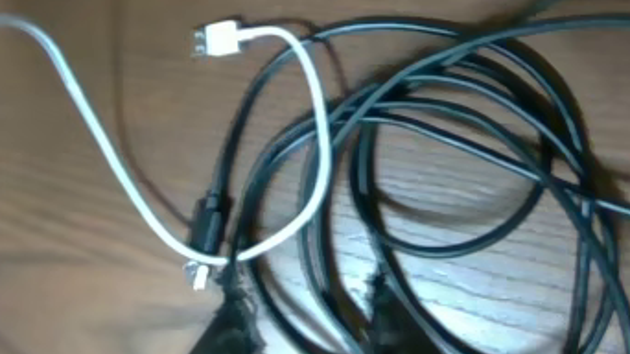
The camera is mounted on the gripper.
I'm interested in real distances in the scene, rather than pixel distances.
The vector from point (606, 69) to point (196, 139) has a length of 17 cm.
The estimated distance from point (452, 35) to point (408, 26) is 2 cm.
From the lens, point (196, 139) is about 28 cm away.
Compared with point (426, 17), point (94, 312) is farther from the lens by 7 cm.
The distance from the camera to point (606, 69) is 22 cm.
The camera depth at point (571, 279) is 23 cm.
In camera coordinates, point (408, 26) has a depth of 24 cm.
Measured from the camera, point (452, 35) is 23 cm away.
